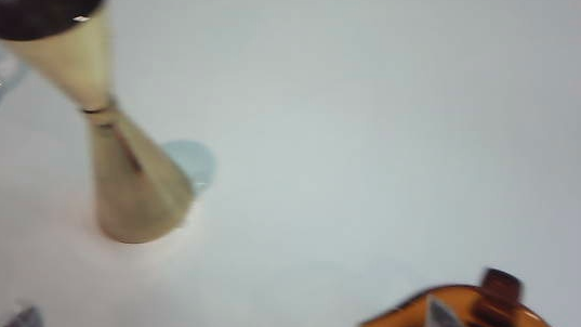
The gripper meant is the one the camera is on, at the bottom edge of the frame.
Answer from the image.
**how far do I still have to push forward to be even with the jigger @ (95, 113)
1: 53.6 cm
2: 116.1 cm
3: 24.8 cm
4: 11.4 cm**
4

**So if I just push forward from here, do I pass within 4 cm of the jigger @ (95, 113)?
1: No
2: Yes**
1

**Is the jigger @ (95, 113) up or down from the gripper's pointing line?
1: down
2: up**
1

